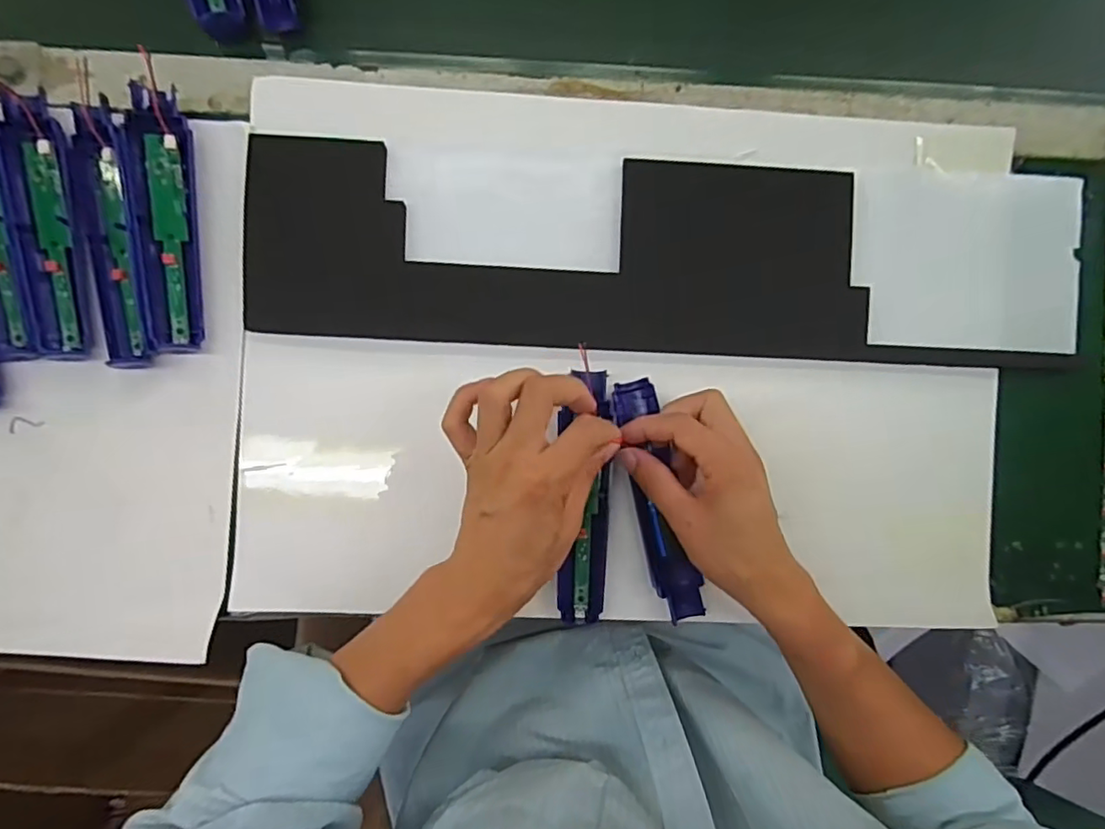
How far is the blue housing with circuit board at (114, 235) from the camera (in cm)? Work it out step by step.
Edges: (90, 105), (132, 366)
True size: about 17.3 cm
Size in the image = sqrt((132 - 90)^2 + (366 - 105)^2) = 264 px
Focal length: about 590 px
Depth = focal length * true size / size in the image = 590 * 17.3 / 264 = 38.7 cm
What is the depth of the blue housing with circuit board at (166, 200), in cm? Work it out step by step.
Edges: (152, 81), (179, 353)
True size: about 18.0 cm
Size in the image = sqrt((179 - 152)^2 + (353 - 81)^2) = 273 px
Depth = focal length * true size / size in the image = 590 * 18.0 / 273 = 38.9 cm
